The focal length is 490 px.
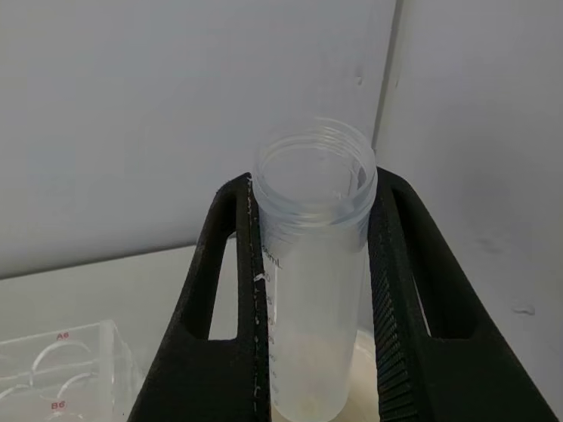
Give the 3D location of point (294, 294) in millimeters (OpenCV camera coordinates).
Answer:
(4, 28, 165)

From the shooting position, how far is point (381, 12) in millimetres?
293

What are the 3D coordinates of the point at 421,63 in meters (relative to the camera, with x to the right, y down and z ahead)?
(0.080, -0.084, 0.282)

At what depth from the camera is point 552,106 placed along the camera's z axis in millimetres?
193

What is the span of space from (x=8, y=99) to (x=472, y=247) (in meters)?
0.27

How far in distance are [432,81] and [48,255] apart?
0.974 feet

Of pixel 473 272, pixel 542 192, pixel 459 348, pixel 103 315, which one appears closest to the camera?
pixel 459 348

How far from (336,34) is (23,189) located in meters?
0.22

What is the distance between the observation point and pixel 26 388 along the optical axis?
23.6cm

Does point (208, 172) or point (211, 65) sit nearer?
point (211, 65)

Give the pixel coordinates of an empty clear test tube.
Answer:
[314,272]

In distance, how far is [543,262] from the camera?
0.702 ft

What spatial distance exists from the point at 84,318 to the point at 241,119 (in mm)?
174

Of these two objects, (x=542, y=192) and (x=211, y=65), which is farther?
(x=211, y=65)

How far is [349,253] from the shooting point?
158 mm

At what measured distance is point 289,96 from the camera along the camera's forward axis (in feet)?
1.05

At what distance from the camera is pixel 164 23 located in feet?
0.86

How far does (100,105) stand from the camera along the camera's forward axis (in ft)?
0.95
